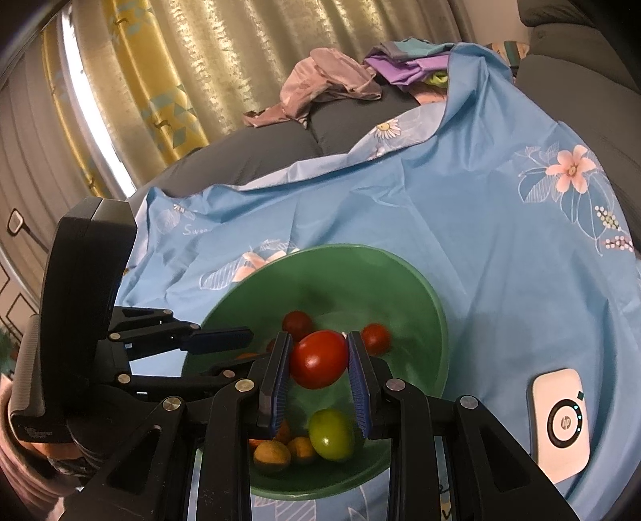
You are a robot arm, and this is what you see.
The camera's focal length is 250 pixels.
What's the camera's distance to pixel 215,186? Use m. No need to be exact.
0.54

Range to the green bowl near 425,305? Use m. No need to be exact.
0.15

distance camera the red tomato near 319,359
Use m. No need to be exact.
0.10

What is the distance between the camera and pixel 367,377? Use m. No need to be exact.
0.08

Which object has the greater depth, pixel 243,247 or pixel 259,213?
pixel 259,213

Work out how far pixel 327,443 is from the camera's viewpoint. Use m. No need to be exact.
0.14

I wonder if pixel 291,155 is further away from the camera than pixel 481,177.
Yes

